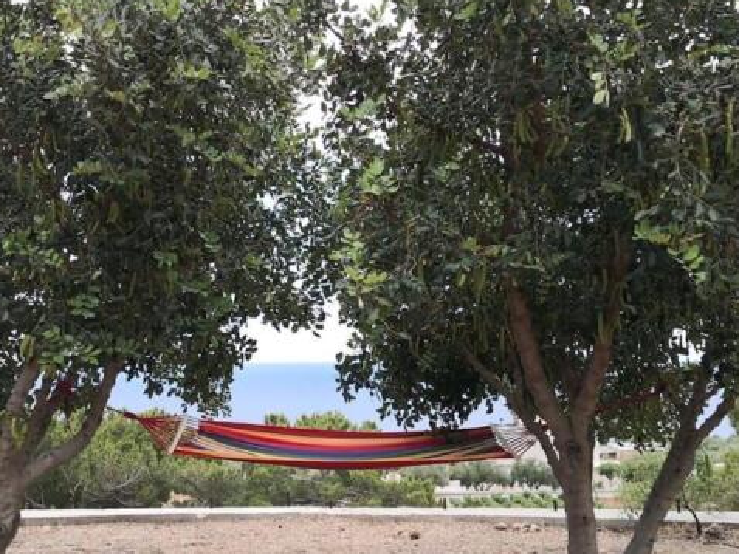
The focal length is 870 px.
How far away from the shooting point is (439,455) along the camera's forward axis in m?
4.48

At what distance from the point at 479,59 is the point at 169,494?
614cm

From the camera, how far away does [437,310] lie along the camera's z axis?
3069 mm

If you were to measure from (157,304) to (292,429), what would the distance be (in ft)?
6.66

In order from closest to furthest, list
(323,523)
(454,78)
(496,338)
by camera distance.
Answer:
1. (454,78)
2. (496,338)
3. (323,523)

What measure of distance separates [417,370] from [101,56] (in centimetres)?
191

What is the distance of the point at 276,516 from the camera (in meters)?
6.50

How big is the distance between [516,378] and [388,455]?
49.5 inches

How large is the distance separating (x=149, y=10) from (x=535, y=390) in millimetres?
1877

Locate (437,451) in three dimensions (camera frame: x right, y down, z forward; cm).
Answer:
(35, 89, 446)

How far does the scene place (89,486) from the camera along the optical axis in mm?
7488

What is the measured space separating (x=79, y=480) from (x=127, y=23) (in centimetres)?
583

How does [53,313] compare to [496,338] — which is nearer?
[53,313]

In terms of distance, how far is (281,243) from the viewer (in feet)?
11.4

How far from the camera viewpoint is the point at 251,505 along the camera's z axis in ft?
25.8

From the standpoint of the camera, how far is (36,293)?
113 inches

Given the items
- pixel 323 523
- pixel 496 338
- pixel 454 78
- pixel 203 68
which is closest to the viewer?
pixel 203 68

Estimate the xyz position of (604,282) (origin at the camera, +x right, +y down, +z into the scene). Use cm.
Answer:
(76, 2, 285)

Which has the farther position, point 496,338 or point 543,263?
point 496,338

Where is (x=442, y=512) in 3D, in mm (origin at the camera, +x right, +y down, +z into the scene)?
(541, 1759, 6532)

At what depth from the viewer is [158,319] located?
2857 mm

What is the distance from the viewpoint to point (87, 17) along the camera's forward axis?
2427 mm

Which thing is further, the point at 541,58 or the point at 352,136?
the point at 352,136
